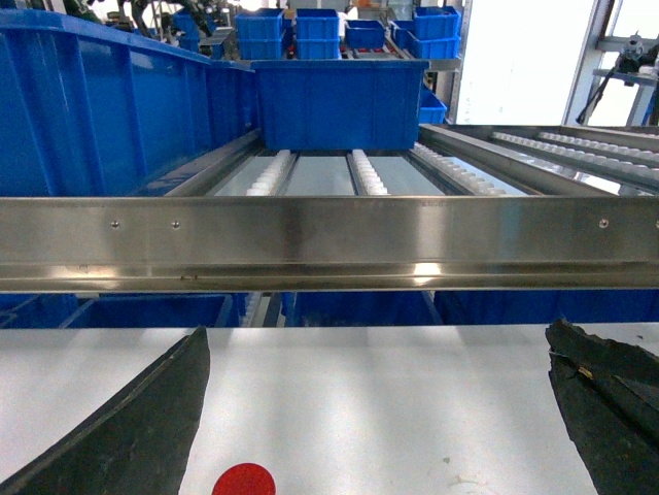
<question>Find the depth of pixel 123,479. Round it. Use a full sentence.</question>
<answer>In this image, the depth of pixel 123,479 is roughly 7 centimeters.</answer>
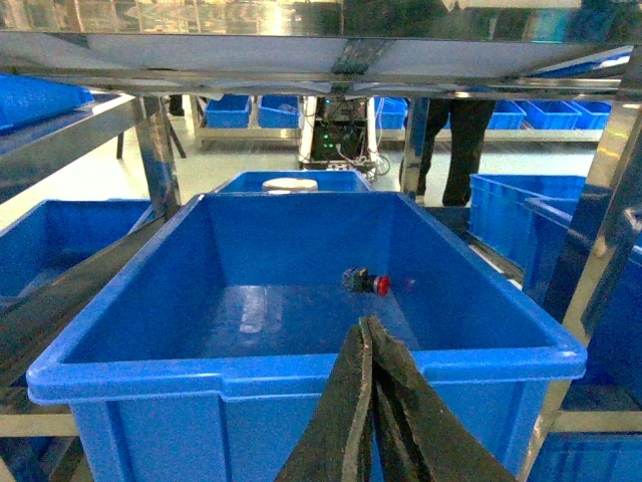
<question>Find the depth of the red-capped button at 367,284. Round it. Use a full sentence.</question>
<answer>In this image, the depth of the red-capped button at 367,284 is roughly 70 centimeters.</answer>
